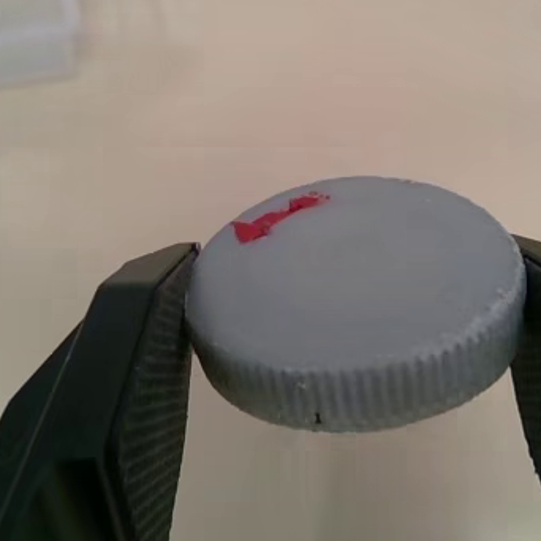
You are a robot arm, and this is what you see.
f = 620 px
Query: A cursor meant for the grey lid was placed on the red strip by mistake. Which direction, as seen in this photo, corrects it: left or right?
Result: right
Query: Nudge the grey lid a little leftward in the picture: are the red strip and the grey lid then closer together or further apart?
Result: closer together
